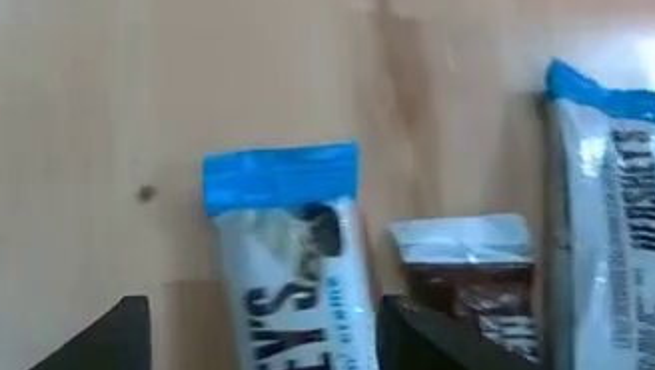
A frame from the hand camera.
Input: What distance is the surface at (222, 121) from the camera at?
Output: Roughly 14.3 centimeters.
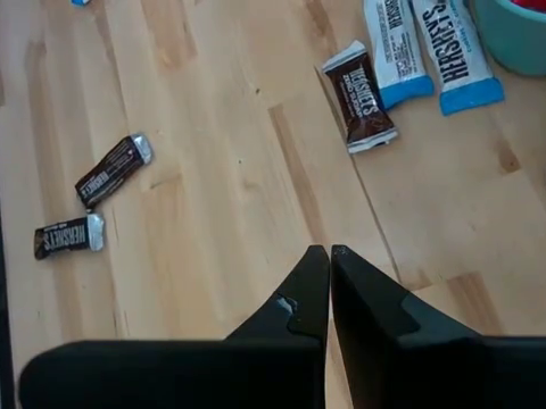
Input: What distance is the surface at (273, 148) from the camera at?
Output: Roughly 27.0 centimeters.
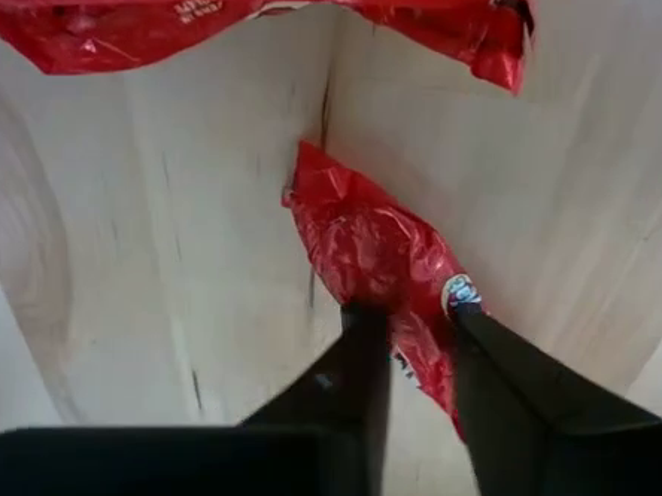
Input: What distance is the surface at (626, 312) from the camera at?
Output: Roughly 11.5 centimeters.
